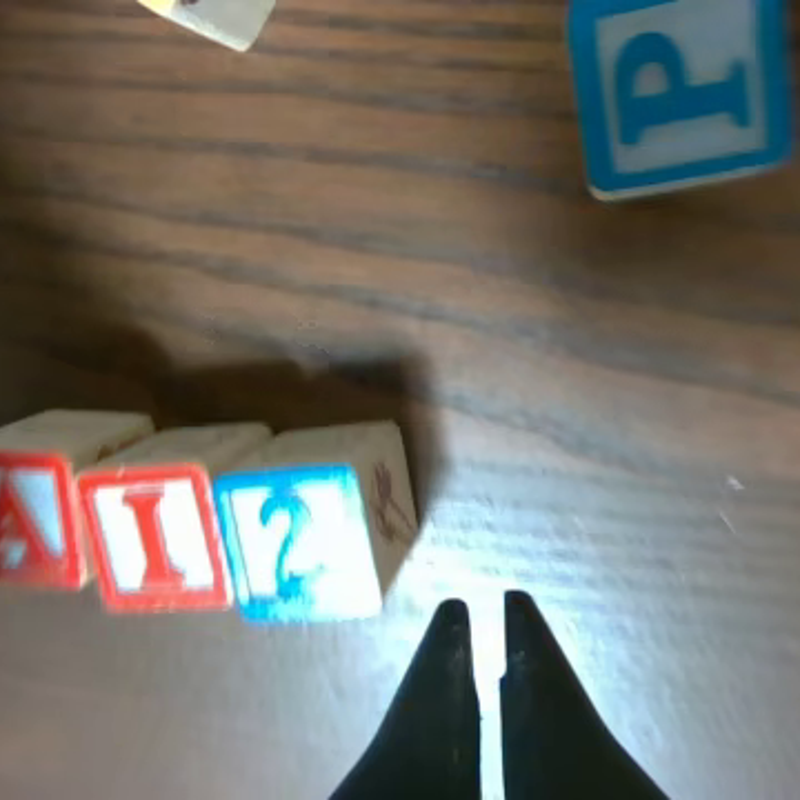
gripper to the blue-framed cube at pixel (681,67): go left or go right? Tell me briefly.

My answer: right.

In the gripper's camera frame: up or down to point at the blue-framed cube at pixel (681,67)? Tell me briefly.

Move up in the image.

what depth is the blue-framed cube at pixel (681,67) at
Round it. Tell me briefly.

4 in from the camera.

